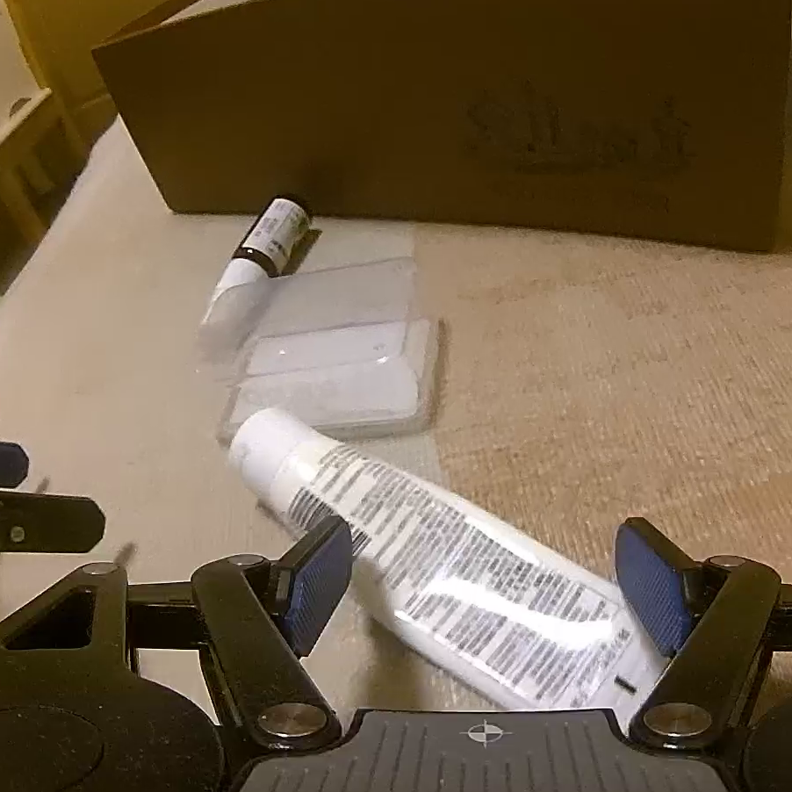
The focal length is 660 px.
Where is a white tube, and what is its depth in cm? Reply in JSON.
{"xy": [487, 603], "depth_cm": 16.3}
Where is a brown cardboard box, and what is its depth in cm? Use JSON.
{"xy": [478, 56], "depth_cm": 22.2}
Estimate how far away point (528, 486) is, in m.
0.195
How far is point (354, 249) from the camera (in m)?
0.296
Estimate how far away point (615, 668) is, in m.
0.149
